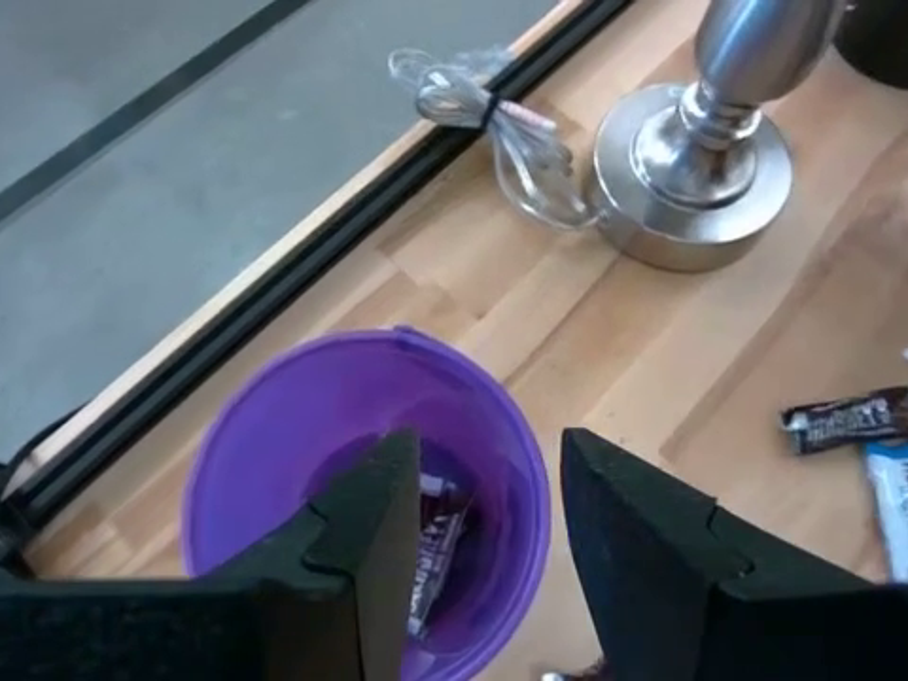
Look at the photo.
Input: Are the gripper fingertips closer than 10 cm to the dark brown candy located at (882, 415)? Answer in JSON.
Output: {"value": false}
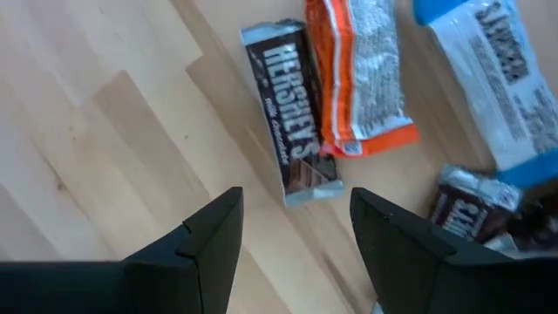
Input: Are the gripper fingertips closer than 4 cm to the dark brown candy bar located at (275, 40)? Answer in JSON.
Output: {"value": false}
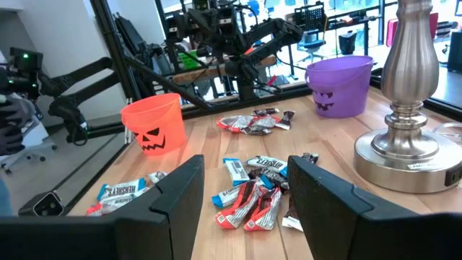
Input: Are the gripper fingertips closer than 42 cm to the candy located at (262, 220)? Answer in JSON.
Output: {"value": true}
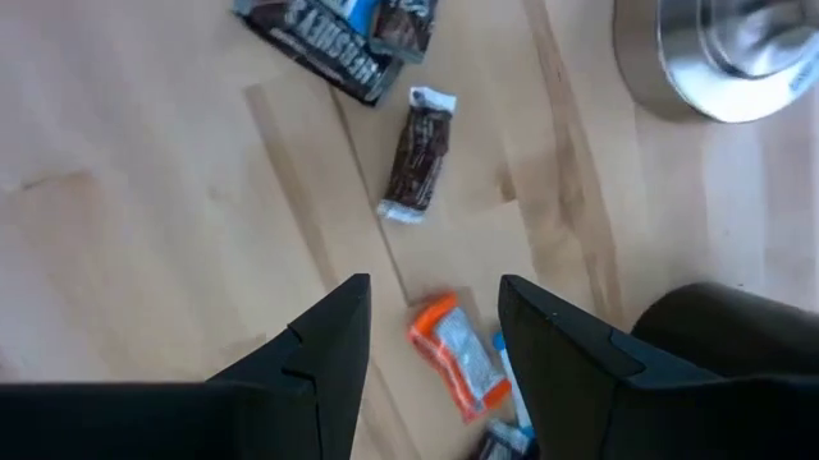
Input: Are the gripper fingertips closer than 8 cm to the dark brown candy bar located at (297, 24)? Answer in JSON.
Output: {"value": false}
